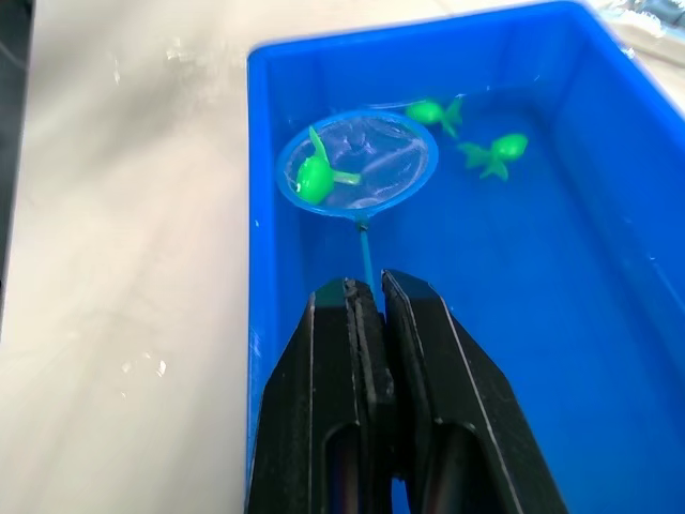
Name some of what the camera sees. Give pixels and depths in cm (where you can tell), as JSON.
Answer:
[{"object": "net", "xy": [358, 163]}, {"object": "green fish", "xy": [316, 178], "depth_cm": 19.1}]

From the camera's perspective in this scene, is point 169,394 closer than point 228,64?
Yes

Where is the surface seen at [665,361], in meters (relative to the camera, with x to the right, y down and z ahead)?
(0.140, 0.047, 0.180)

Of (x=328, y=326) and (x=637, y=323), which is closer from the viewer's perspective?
(x=328, y=326)

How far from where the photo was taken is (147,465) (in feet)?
0.628

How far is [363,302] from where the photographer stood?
3.05 inches

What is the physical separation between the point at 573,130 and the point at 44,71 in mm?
445

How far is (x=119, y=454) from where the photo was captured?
0.643ft

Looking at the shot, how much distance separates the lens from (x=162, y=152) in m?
0.309

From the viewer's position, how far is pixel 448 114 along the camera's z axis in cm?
26.4

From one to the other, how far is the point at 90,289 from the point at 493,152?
0.255m

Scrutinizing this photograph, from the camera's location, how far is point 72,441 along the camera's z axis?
20.3 centimetres

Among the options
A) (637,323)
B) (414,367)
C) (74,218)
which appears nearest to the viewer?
(414,367)

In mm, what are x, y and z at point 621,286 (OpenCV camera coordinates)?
(134, 16, 200)

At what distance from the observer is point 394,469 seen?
0.062m

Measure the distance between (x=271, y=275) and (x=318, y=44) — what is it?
148 mm

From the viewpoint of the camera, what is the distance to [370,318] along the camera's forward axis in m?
0.074

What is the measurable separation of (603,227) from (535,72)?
10.6 cm
